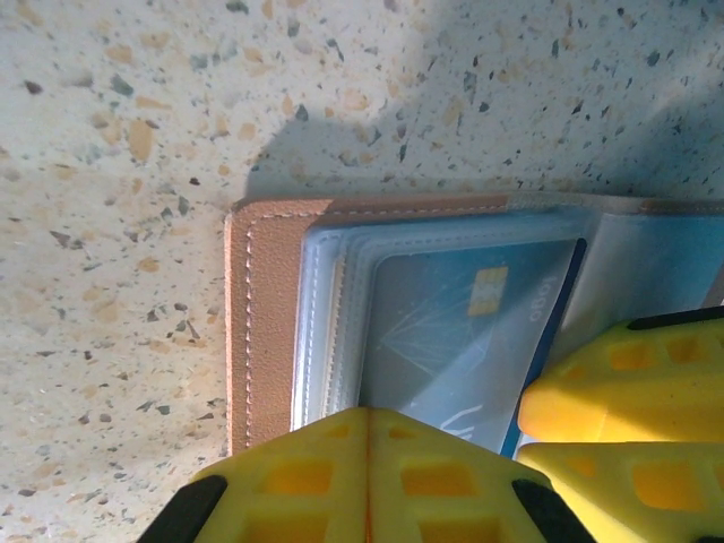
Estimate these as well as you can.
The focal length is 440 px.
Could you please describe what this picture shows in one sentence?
An open brown card holder with clear plastic sleeves and a chip card lies on a speckled surface, with yellow gripper fingers reaching in from the lower edge and right side.

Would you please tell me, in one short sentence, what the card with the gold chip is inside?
The card is in a clear plastic sleeve of the open wallet.

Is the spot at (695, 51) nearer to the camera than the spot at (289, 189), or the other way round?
spot at (289, 189)

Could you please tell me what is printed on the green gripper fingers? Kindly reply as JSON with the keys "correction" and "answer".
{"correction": "The gripper fingers are yellow, not green.", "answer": "No printing is visible on them."}

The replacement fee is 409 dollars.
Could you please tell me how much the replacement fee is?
409 dollars

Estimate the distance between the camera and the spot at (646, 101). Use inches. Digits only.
4.1

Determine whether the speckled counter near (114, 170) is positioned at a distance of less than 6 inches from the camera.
yes

